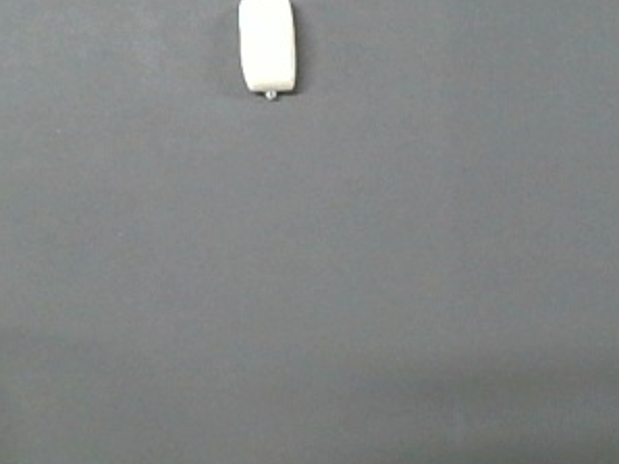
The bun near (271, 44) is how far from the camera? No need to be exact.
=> Estimated at 0.56 m.
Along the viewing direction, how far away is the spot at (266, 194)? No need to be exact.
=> Depth: 0.59 m.
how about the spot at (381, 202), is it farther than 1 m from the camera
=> No.
